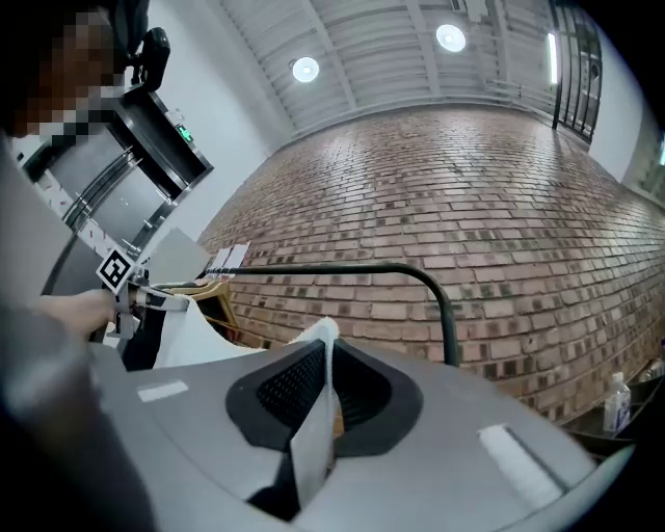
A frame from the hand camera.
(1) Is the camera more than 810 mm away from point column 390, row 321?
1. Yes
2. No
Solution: 2. No
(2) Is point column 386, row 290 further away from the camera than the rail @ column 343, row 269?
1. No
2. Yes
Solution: 2. Yes
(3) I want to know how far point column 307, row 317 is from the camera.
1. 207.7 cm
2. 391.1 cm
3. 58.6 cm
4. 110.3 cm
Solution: 3. 58.6 cm
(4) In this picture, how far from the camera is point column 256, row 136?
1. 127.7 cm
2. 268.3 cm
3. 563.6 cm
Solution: 2. 268.3 cm
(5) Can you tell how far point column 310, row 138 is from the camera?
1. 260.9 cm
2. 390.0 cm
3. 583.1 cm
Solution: 1. 260.9 cm
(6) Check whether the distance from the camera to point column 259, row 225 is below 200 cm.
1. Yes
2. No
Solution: 1. Yes
